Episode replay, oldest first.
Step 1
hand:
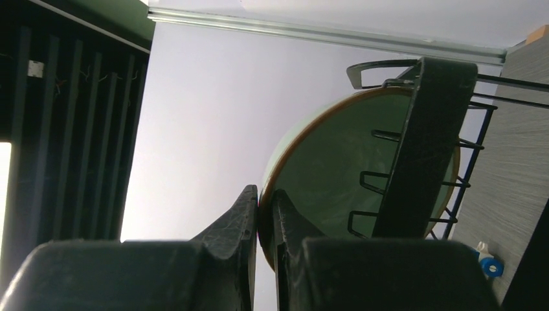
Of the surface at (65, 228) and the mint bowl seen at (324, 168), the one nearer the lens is the mint bowl seen at (324, 168).
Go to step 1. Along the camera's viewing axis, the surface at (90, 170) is 7.7 feet out.
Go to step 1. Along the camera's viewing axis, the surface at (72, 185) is 7.2 feet out.
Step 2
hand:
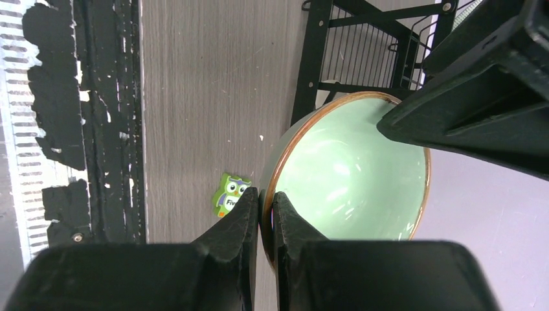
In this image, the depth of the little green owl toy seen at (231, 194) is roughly 1.5 feet.
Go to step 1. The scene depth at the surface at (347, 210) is 0.6 feet.
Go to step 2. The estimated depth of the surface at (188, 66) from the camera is 1.3 feet.
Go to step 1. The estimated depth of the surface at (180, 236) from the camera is 2.9 feet.
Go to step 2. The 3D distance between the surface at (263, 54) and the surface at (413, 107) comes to 1.2 feet.
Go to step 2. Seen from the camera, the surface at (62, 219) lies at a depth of 1.1 feet.
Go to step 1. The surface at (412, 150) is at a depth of 0.3 feet.
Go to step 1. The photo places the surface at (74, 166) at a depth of 7.1 feet.
